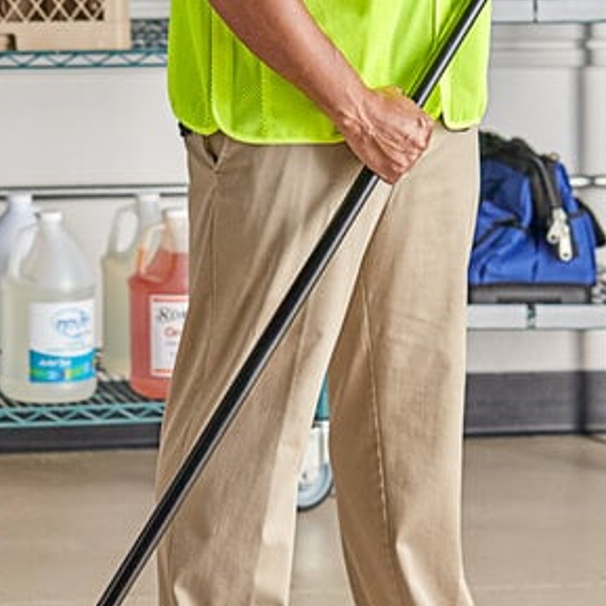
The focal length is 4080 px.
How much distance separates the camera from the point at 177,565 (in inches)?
179

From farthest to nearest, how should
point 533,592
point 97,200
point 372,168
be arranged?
1. point 97,200
2. point 533,592
3. point 372,168

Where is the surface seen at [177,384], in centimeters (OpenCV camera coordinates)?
(-14, 9, 456)

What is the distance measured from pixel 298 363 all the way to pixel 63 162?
2.94 m

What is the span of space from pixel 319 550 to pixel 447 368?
1674mm

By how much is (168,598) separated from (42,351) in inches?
85.6

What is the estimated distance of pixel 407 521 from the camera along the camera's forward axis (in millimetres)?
4782

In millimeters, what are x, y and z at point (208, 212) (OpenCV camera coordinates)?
(-104, -99, 4493)

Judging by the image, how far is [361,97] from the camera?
4.32 m

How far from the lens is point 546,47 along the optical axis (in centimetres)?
753

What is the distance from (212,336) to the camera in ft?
14.7

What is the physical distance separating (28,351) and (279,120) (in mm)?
2389

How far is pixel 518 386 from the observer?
765cm

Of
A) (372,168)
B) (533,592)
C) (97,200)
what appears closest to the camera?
(372,168)

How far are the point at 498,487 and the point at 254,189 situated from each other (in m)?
2.65

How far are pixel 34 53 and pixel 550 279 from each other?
1.02m

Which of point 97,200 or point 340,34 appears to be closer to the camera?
point 340,34

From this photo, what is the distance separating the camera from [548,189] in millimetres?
6906

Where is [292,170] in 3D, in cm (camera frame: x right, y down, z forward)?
(-1, -14, 441)

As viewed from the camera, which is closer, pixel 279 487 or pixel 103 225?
pixel 279 487

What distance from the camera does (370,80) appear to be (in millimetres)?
4426

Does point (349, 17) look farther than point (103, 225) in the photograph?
No

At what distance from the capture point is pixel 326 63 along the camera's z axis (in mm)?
4286
